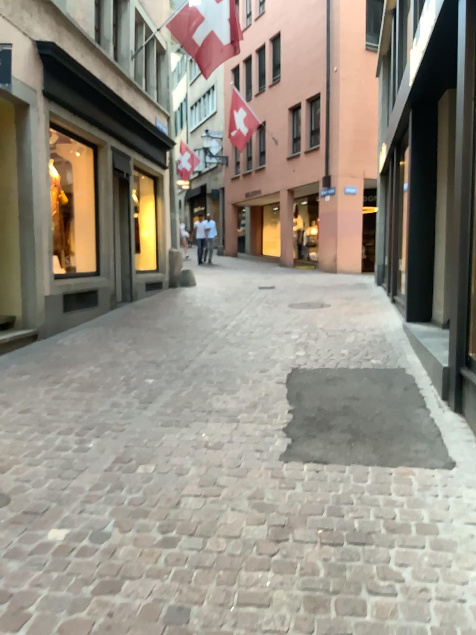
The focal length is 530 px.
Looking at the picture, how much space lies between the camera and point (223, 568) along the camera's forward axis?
204 centimetres

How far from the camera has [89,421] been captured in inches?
143

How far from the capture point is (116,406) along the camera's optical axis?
155 inches

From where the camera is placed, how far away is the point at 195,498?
2.58 m

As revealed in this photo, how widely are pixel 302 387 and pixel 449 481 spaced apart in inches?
69.4

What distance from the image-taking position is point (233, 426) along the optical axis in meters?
3.49

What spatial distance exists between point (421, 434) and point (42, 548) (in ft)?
7.23

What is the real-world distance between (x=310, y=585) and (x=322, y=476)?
867mm

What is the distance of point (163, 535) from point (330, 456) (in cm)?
112

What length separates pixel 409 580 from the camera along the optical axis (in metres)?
1.93

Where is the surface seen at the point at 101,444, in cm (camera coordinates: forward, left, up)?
(326, 83, -81)

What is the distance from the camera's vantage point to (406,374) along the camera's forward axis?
4.51 meters

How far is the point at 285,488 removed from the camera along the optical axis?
8.68ft

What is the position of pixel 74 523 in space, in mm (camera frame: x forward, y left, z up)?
(2396, 730, -955)

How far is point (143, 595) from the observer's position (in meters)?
1.90

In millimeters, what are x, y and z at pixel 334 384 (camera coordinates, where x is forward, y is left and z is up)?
(4363, -799, -604)

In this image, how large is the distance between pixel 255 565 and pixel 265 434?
4.36ft
